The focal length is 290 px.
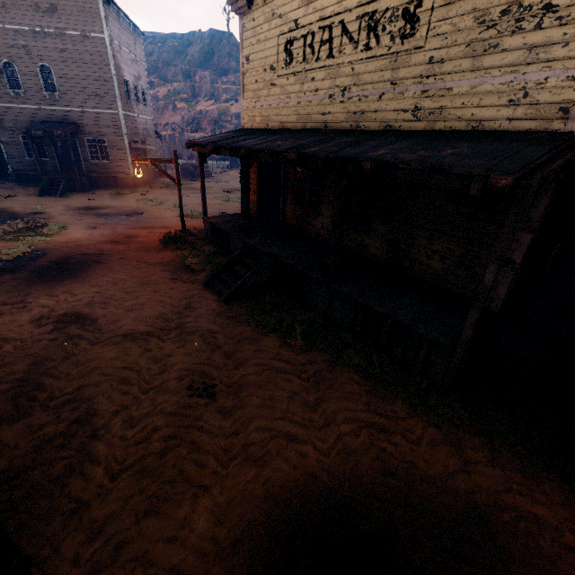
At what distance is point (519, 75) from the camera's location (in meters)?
4.74

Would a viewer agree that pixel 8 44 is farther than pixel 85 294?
Yes

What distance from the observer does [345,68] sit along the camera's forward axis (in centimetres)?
720

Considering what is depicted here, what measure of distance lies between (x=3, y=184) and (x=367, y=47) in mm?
24795

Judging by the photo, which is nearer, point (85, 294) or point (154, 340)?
point (154, 340)

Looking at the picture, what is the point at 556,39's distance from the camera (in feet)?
14.2

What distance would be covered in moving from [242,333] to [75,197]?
18397 mm

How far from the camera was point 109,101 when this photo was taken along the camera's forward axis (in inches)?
754

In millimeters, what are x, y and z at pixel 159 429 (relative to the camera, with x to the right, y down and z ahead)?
(-1929, 2132, 4332)

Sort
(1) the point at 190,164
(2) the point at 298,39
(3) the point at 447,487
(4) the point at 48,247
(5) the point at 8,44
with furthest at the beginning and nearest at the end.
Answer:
(1) the point at 190,164 > (5) the point at 8,44 > (4) the point at 48,247 > (2) the point at 298,39 > (3) the point at 447,487

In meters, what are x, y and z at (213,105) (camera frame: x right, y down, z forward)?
(-11.10, -27.25, 43.06)

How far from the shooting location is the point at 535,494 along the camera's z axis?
374 centimetres

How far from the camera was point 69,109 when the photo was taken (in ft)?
62.4

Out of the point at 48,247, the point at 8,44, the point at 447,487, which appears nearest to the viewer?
the point at 447,487

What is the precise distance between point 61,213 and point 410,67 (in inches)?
652

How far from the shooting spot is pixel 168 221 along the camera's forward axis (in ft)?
47.7

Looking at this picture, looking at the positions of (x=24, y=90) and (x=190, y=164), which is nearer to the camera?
(x=24, y=90)

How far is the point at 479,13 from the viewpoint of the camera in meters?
4.96

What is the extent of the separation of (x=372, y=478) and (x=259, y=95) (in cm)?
1132

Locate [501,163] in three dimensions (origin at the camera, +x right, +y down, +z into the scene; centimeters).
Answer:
(275, -160, 370)

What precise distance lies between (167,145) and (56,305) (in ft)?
118

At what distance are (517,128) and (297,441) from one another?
633 cm

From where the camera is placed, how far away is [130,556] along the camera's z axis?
301 cm
